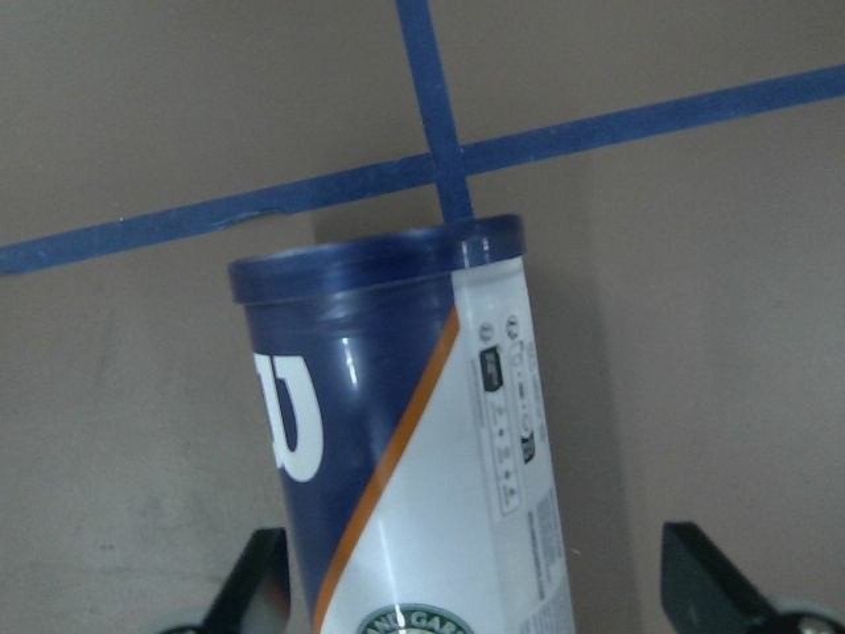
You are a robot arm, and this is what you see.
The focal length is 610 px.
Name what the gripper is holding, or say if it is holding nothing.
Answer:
nothing
To reach the spot near 411,451, how far do I go left or right, up or down, forward or back (centimeters)?
Answer:
1.5 cm left, 3.1 cm up, 2.2 cm back
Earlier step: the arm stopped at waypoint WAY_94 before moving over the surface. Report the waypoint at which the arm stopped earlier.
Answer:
WAY_94
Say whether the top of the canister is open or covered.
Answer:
covered by a lid
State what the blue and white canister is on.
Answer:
a grey-brown surface with blue lines
